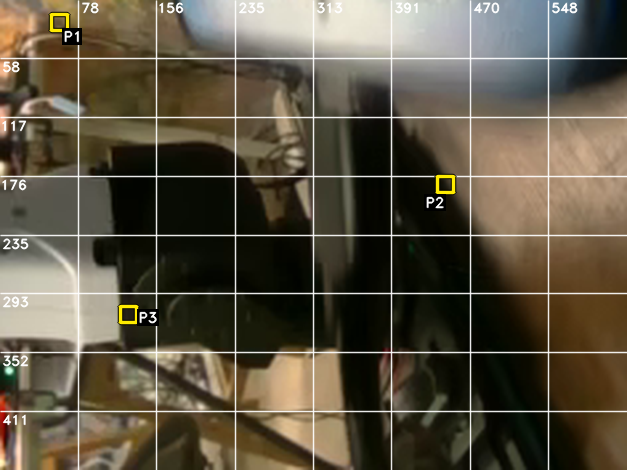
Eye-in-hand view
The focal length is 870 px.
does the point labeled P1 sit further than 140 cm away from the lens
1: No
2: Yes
2: Yes
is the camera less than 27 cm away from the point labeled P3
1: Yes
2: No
2: No
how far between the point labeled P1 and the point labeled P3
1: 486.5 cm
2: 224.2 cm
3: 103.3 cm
2: 224.2 cm
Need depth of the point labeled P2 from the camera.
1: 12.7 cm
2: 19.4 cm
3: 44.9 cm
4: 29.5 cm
3: 44.9 cm
